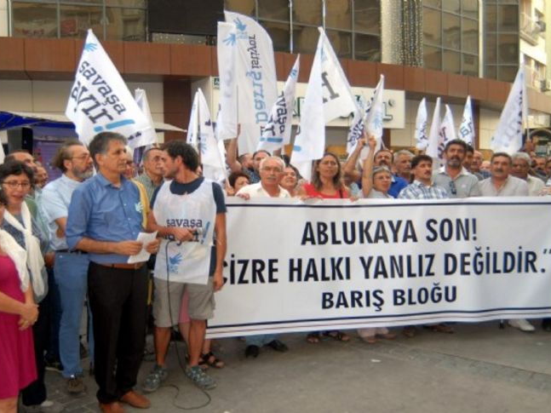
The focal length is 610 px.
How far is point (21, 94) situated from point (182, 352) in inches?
601

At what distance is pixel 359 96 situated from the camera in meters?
21.7

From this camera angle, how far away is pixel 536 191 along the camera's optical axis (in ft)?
26.2

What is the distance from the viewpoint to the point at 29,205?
479 centimetres

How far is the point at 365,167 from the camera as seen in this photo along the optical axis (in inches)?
258

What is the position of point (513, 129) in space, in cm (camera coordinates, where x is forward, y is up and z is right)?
(915, 115, 354)

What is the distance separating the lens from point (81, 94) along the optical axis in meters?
5.58

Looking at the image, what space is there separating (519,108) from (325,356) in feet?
18.1

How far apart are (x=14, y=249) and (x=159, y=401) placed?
5.79 ft

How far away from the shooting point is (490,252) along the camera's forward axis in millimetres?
6362

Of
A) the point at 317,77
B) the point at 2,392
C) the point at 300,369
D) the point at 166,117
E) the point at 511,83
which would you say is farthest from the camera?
the point at 511,83

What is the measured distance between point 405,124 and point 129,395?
22803 mm

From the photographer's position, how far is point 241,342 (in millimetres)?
6230

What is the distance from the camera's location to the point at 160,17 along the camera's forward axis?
19032 mm

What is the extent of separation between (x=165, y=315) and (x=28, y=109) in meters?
15.7

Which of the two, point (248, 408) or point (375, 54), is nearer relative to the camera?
point (248, 408)

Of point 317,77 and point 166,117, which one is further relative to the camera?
point 166,117

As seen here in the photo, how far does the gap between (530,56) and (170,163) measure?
3712 centimetres

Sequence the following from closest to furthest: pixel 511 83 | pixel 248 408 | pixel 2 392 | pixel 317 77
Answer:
pixel 2 392 → pixel 248 408 → pixel 317 77 → pixel 511 83

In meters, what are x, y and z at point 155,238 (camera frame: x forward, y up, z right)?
(4.36, -0.23, -0.87)

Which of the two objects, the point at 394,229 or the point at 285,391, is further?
the point at 394,229

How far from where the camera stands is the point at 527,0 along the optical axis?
123 ft

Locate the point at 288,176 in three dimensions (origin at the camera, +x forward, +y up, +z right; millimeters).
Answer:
(6359, 311, 133)
